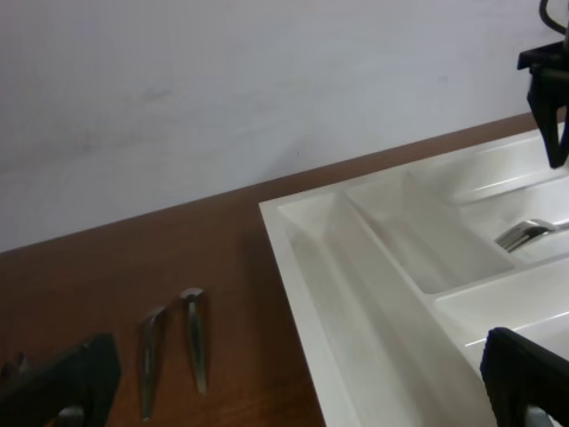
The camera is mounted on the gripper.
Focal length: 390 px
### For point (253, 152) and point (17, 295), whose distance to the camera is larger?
point (253, 152)

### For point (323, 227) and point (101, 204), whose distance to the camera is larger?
point (101, 204)

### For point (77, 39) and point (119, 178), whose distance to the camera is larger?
point (119, 178)

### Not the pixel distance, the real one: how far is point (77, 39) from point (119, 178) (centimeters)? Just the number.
19.2

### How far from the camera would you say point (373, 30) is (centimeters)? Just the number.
57.3

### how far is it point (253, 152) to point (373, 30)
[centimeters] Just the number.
26.1

